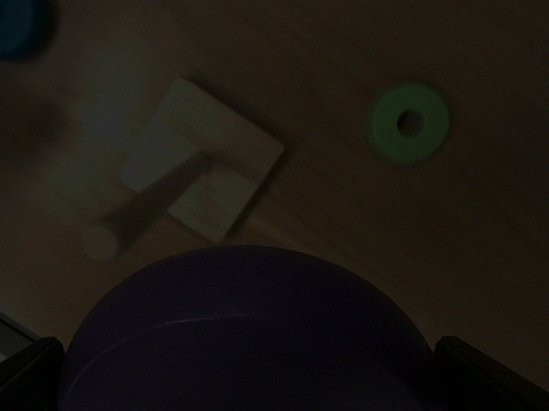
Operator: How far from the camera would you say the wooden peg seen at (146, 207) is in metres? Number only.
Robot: 0.158
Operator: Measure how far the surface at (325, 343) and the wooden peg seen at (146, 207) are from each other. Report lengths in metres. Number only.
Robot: 0.104
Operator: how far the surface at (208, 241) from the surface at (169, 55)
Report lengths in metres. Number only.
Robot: 0.135
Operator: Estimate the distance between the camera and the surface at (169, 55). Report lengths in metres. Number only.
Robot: 0.297
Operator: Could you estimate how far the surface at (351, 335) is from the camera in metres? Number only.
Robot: 0.073
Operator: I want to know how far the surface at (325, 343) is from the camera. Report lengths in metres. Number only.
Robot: 0.071
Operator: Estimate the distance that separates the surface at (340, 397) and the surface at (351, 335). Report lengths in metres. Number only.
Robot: 0.012
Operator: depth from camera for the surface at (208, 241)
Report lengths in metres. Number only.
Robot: 0.328
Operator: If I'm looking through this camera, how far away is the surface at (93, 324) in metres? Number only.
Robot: 0.079
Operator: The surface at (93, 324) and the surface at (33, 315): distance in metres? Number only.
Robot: 0.321
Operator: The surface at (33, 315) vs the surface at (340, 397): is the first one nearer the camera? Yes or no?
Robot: no
